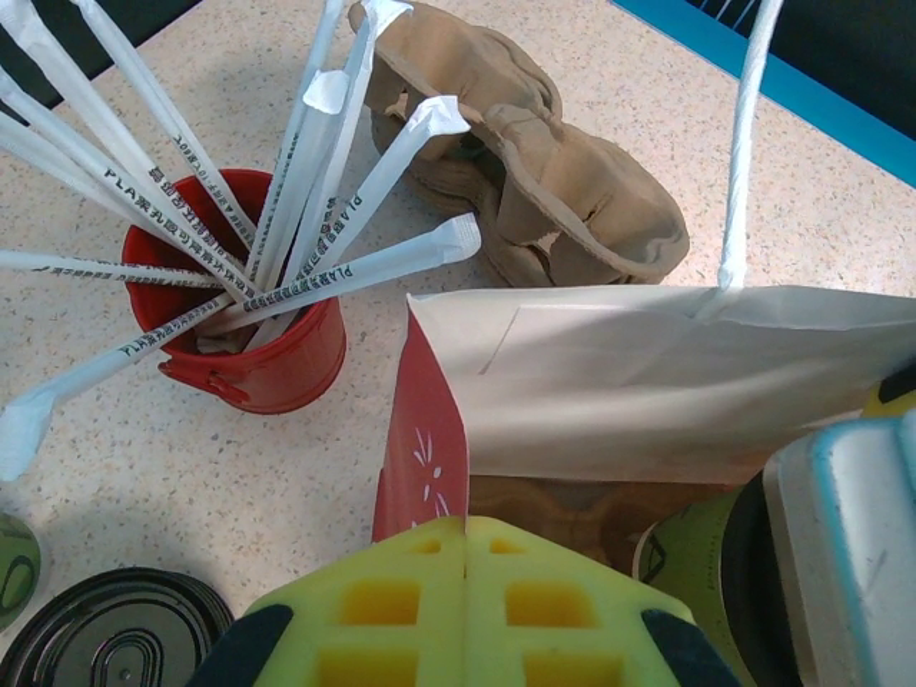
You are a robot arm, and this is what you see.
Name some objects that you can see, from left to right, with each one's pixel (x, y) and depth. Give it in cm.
paper-wrapped straw: [12, 259], 18.6 cm
paper-wrapped straw: [25, 421], 15.5 cm
paper-wrapped straw: [123, 55], 21.2 cm
black plastic lid: [125, 627], 25.7 cm
red bucket: [294, 369], 28.1 cm
paper-wrapped straw: [324, 98], 20.9 cm
paper-wrapped straw: [458, 239], 19.3 cm
brown cardboard cup carrier: [557, 203], 25.9 cm
green paper cup: [717, 557], 17.1 cm
black plastic lid: [757, 619], 15.2 cm

